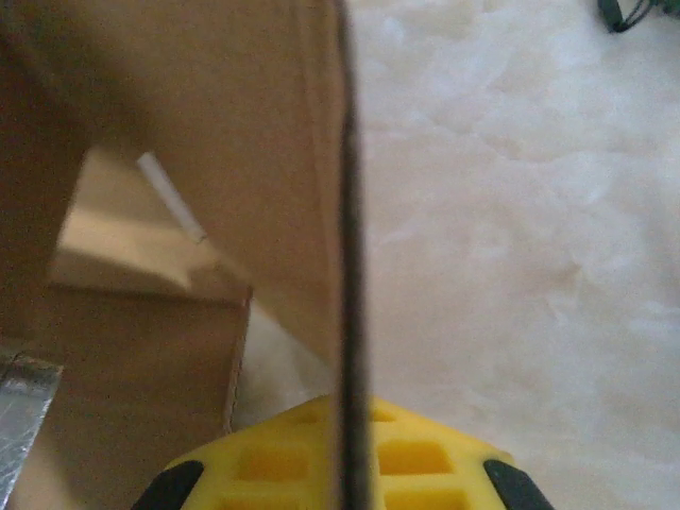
In this image, the depth of the point at (647, 415) is roughly 13.2 centimetres.
The camera's distance to the point at (92, 389) comes out to 17.7 centimetres.
Of the point at (463, 82) and the point at (542, 261), the one nearer the lens is the point at (542, 261).
